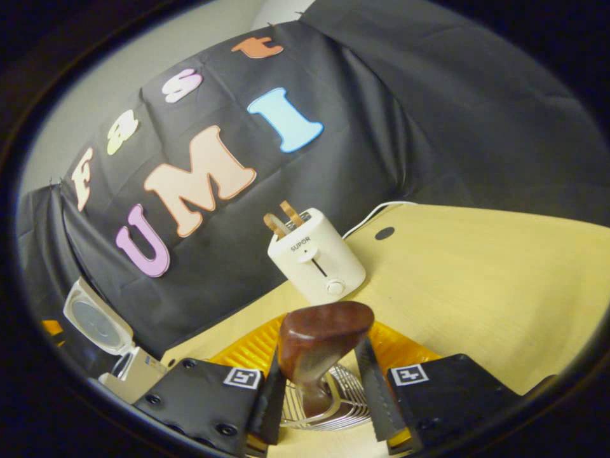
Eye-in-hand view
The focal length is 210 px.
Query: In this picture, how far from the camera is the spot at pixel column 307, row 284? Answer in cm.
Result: 33.9 cm
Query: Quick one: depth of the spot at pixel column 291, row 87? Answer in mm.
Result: 624 mm
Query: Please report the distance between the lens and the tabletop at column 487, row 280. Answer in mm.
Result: 185 mm
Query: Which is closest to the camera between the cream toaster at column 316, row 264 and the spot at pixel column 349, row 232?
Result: The cream toaster at column 316, row 264
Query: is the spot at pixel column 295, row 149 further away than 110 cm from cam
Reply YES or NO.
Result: NO
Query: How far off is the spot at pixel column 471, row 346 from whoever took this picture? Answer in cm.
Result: 12.6 cm
